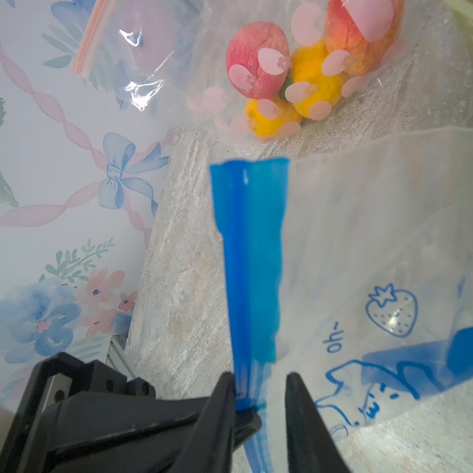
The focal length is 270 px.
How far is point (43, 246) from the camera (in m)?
0.480
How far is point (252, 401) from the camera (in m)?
0.108
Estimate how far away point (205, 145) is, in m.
0.458
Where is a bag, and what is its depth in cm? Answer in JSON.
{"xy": [285, 56], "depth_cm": 21.5}
